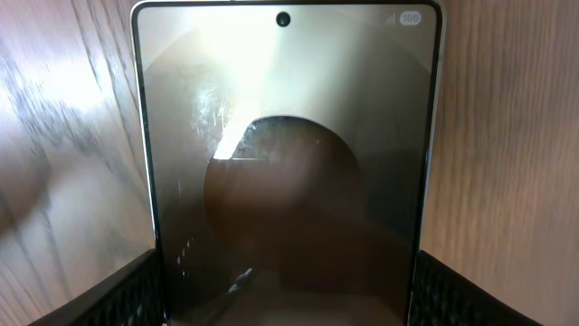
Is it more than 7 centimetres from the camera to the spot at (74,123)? yes
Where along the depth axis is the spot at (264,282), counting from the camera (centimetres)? That's 9.1 centimetres.
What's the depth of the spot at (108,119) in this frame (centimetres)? Roughly 17.6 centimetres from the viewpoint.
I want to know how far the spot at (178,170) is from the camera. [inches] Around 3.4 inches.
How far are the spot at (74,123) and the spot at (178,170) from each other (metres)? Looks like 0.133 metres.
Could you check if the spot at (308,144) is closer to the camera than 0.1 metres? yes
